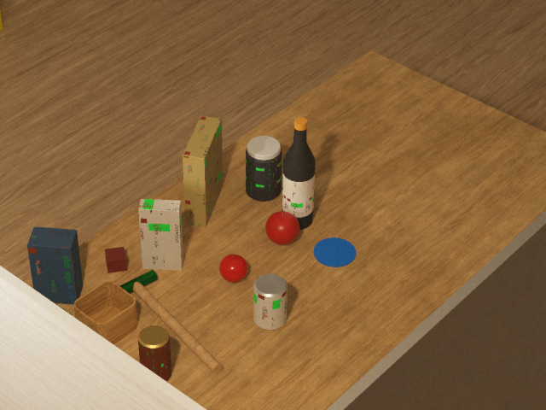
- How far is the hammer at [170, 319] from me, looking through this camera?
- about 2.84 m
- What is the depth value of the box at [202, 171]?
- about 3.01 m
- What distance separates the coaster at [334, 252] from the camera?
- about 3.05 m
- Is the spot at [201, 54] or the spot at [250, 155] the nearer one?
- the spot at [250, 155]
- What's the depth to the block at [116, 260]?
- about 2.97 m
